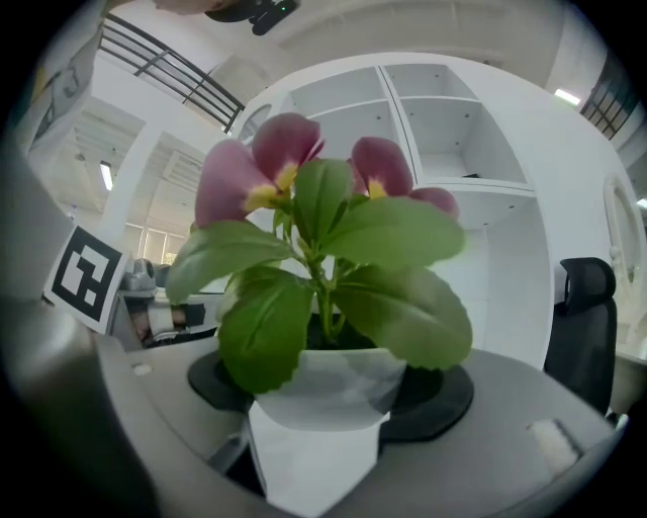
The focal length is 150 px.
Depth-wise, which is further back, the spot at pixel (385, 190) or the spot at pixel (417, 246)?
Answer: The spot at pixel (385, 190), it's more distant.
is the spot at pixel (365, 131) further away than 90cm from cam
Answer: Nope.
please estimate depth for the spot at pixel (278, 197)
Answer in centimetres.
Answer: The camera is 8.2cm from the spot at pixel (278, 197).
